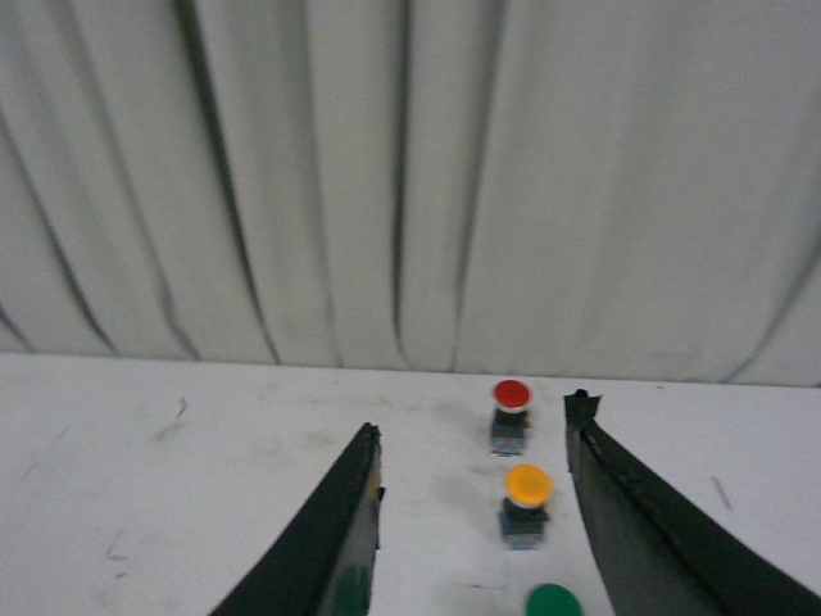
I'm about to grab the yellow button. How wide is it in centimeters? Just the number. -> 3.7
How far is the yellow button from me, looking through this camera in centimeters? Just the number. -> 40.3
